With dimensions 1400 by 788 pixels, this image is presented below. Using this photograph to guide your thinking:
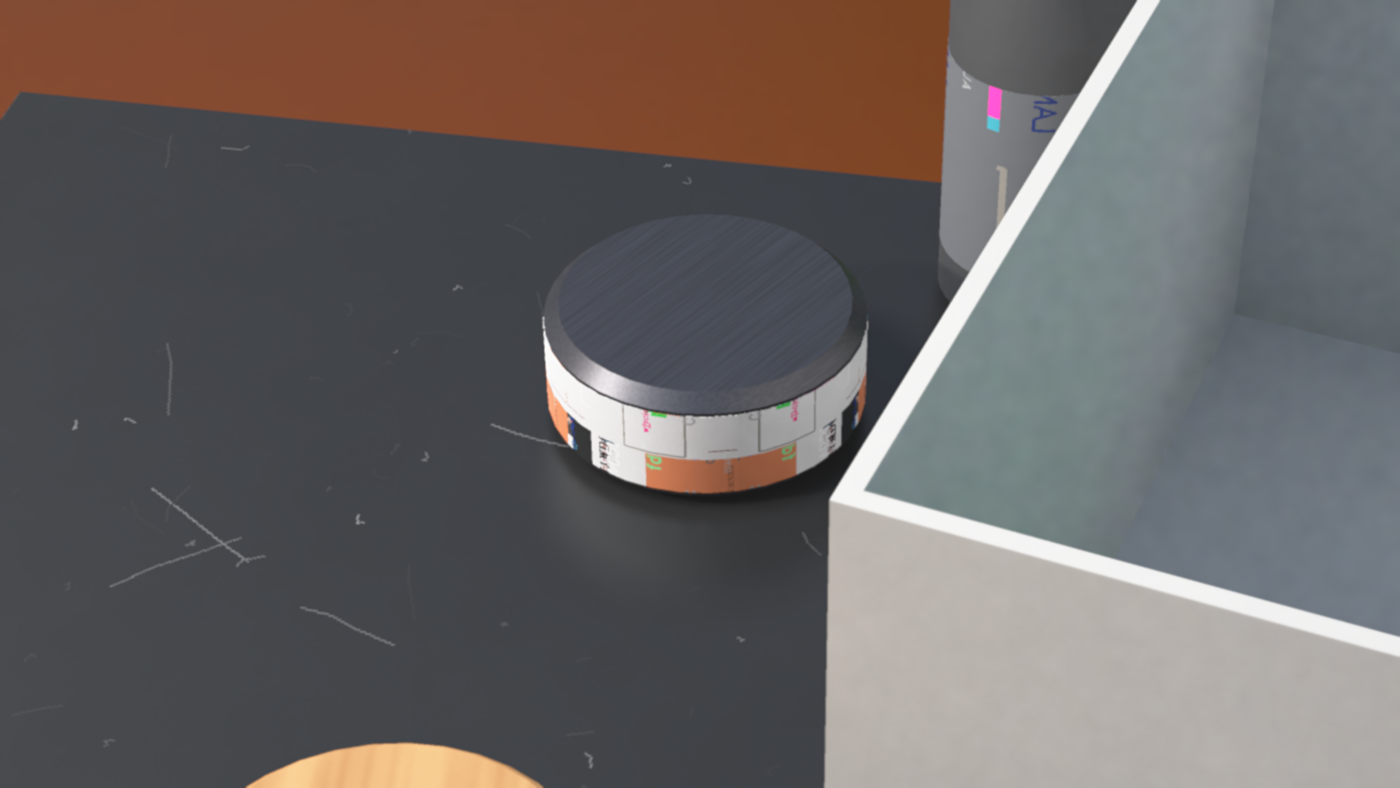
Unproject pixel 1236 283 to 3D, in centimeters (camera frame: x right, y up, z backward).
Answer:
(14.7, 3.0, -78.0)

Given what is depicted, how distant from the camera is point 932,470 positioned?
1.702 ft

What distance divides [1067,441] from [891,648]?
14.4 centimetres

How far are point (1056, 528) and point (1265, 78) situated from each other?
0.168 metres

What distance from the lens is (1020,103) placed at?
2.441 feet

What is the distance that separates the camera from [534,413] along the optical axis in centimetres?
76.5

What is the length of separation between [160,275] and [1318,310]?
326 mm

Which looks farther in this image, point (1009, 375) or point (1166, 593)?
point (1009, 375)

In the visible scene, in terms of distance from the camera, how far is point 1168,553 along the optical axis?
71.3 centimetres

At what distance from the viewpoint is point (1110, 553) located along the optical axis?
705mm

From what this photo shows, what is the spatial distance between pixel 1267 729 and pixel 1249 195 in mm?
322

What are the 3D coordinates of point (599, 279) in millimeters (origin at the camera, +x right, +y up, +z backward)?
(-27, 30, -752)

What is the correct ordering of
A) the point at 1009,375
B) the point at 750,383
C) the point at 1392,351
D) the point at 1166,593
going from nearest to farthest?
1. the point at 1166,593
2. the point at 1009,375
3. the point at 750,383
4. the point at 1392,351

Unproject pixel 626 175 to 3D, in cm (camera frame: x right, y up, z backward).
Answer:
(-2.2, 6.5, -85.2)

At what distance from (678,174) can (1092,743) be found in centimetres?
39.5

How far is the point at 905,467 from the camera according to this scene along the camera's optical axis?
500 millimetres

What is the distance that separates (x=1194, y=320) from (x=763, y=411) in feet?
0.377

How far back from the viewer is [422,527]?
28.72 inches

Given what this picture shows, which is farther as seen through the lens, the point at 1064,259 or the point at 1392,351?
the point at 1392,351

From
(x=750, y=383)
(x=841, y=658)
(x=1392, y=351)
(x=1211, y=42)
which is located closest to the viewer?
(x=841, y=658)

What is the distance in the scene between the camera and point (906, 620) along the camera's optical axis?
486 mm

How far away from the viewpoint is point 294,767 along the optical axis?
52.9 centimetres

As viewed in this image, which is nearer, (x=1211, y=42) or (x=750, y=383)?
(x=1211, y=42)
